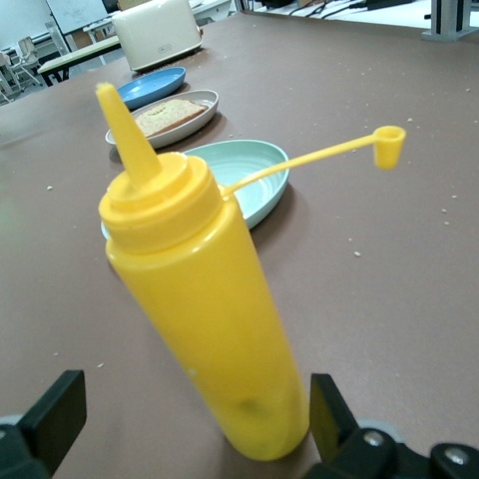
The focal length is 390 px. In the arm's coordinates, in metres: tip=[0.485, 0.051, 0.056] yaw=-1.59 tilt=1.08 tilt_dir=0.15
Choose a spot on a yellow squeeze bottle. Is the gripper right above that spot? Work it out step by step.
Yellow squeeze bottle: pixel (181, 249)
Going straight down, the gripper lands at: (201, 381)
Error right in the picture ≈ 0.021 m, after correcting for the viewing angle (in raw pixels, the point is left of the landing spot)
Error up in the picture ≈ -0.011 m, after correcting for the viewing angle (in raw pixels, the point is above the landing spot)
Picture right, in the arm's axes = (cos(yaw), sin(yaw)) = (cos(-1.59), sin(-1.59)) = (-0.019, -1.000)
Picture up, in the arm's axes = (-sin(yaw), cos(yaw)) = (1.000, -0.019)
Move = error right × picture right + error up × picture up = 0.021 × (-0.019, -1.000) + (-0.011) × (1.000, -0.019) = (-0.011, -0.021) m
Goal = tip + move = (0.485, 0.051) + (-0.011, -0.021) = (0.474, 0.030) m
Length of the move = √((-0.011)² + (-0.021)²) = 0.024 m
Lined up (within 0.02 m)? 0.024 ≥ 0.02, so no
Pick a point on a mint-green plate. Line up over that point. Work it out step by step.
Mint-green plate: pixel (232, 160)
Going straight down, the gripper lands at: (201, 381)
Error right in the picture ≈ 0.007 m
Error up in the picture ≈ 0.321 m
Picture right, in the arm's axes = (cos(yaw), sin(yaw)) = (cos(-1.59), sin(-1.59)) = (-0.019, -1.000)
Picture up, in the arm's axes = (-sin(yaw), cos(yaw)) = (1.000, -0.019)
Move = error right × picture right + error up × picture up = 0.007 × (-0.019, -1.000) + 0.321 × (1.000, -0.019) = (0.321, -0.013) m
Goal = tip + move = (0.485, 0.051) + (0.321, -0.013) = (0.806, 0.038) m
Length of the move = √(0.321² + (-0.013)²) = 0.321 m
Lined up before the move (within 0.02 m)? 0.321 ≥ 0.02, so no
